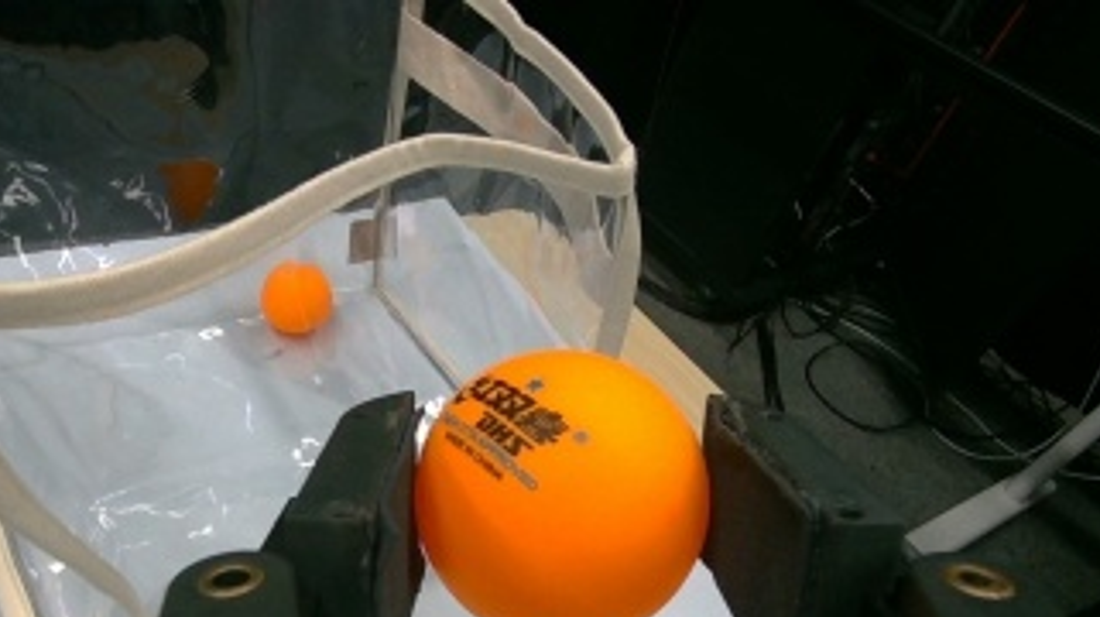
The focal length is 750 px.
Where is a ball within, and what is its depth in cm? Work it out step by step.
Position in the image: (296, 296)
Edge pixels: (298, 262), (298, 337)
Size in the image = 337 - 262 = 75 px
Real size ~ 4.3 cm
Depth = focal length * real size / size in the image = 750 * 4.3 / 75 = 43.0 cm
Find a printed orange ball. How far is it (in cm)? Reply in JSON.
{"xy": [563, 498], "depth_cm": 7.2}
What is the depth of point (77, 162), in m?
0.346
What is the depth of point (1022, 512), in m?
1.433
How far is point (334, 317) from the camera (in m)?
0.457
